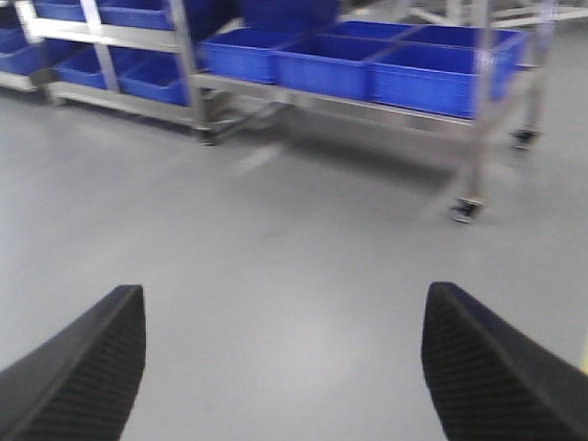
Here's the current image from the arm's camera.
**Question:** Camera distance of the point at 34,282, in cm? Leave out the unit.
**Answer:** 182.8

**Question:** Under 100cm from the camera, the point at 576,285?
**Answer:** no

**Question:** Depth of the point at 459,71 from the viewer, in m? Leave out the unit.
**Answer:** 2.067

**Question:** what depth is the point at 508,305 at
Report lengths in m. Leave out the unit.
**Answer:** 1.593

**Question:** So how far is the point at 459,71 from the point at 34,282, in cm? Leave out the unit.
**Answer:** 179.3

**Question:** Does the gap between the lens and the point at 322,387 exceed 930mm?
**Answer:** yes

